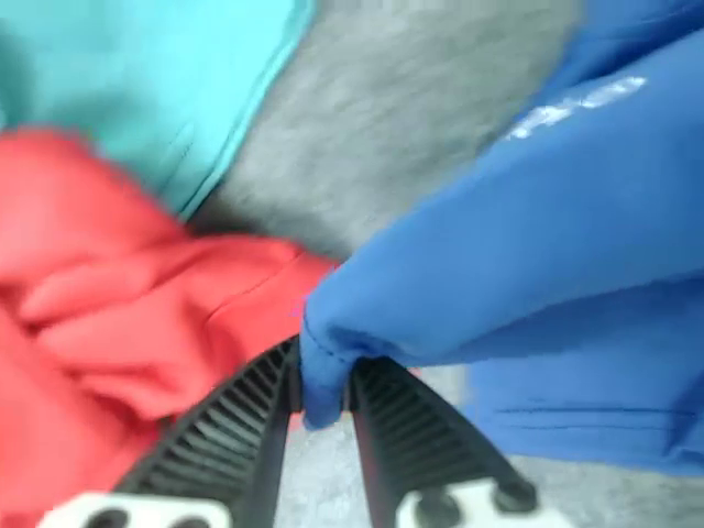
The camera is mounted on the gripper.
- depth at the red shirt @ x=122, y=319: 15.4 centimeters
- range to the spot at pixel x=310, y=99: 18.6 centimeters
- estimated depth of the spot at pixel x=124, y=441: 16.8 centimeters
